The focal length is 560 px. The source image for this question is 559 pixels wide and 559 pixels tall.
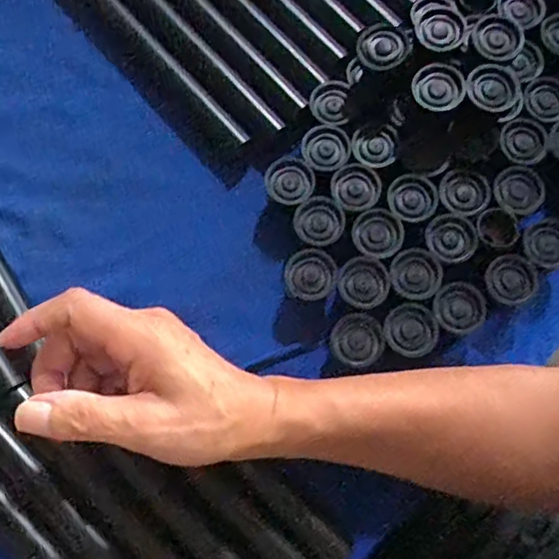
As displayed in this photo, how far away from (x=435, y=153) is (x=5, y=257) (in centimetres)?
31.7

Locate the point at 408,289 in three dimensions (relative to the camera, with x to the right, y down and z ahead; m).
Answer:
(0.086, 0.007, 0.374)

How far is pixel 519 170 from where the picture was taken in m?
0.39

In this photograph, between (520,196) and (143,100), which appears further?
(143,100)

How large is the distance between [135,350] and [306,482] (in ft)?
0.52

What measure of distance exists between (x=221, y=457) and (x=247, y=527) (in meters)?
0.09

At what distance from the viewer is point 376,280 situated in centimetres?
37.5

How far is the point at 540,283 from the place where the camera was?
37.6 centimetres

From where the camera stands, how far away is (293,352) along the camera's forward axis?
384 mm

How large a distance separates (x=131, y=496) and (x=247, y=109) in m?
0.28

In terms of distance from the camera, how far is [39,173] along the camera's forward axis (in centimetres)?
43.1

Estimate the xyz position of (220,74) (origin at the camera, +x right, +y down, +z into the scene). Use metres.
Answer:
(-0.045, -0.155, 0.424)

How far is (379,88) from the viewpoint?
391 mm

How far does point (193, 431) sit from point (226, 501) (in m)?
0.10

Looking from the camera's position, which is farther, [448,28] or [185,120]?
[185,120]

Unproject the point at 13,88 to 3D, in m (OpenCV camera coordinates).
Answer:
(-0.209, -0.150, 0.439)

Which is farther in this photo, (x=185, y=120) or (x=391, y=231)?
(x=185, y=120)

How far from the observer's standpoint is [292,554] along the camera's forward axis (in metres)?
0.35

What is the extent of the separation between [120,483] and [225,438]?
0.365 ft

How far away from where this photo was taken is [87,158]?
1.434ft

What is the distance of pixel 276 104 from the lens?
1.357 ft
